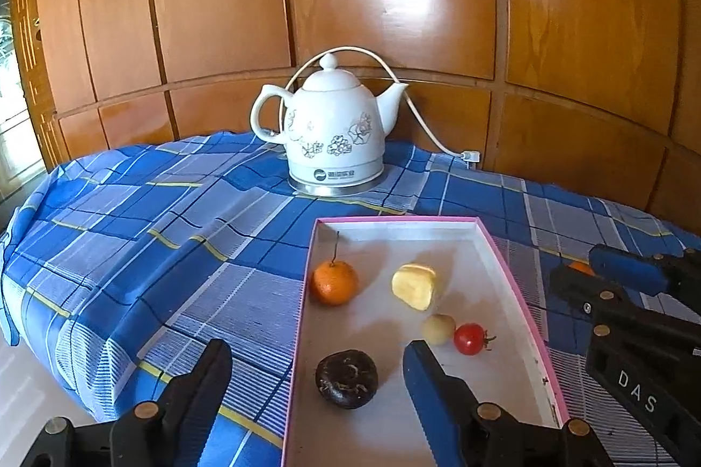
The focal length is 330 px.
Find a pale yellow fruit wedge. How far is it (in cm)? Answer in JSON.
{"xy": [413, 284], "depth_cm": 28.3}
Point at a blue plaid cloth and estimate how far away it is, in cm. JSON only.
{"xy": [138, 254], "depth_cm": 37.1}
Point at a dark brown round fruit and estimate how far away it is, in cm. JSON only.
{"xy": [347, 376], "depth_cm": 21.2}
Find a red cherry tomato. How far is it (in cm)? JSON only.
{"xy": [469, 339], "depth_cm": 22.9}
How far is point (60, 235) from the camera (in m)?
0.469
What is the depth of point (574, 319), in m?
0.258
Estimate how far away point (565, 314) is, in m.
0.264
